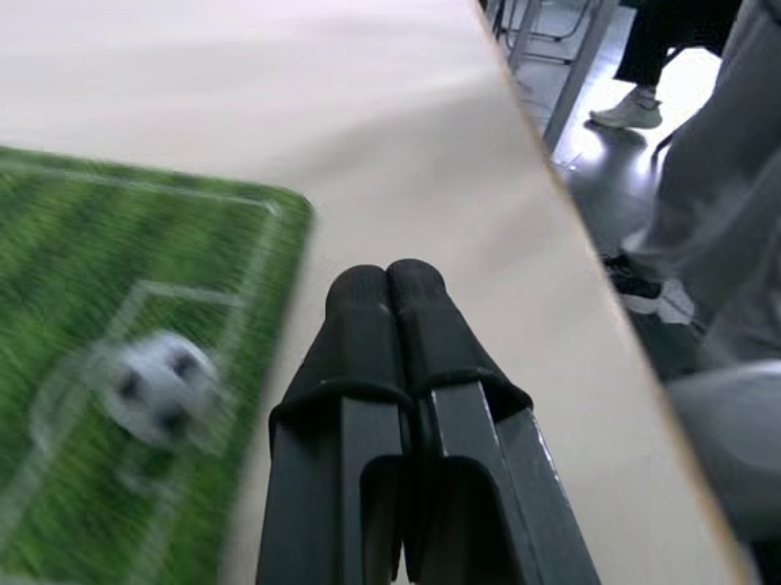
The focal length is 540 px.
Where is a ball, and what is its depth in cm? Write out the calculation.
Position in the image: (147, 382)
Opposite edges: (121, 425), (199, 348)
Size in pixels = sqrt((199 - 121)^2 + (425 - 348)^2) = 110 px
Real size: about 2.5 cm
Depth = focal length * real size / size in pixels = 540 * 2.5 / 110 = 12.3 cm
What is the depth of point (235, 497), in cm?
10.8
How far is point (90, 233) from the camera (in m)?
0.168
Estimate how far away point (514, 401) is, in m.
0.067
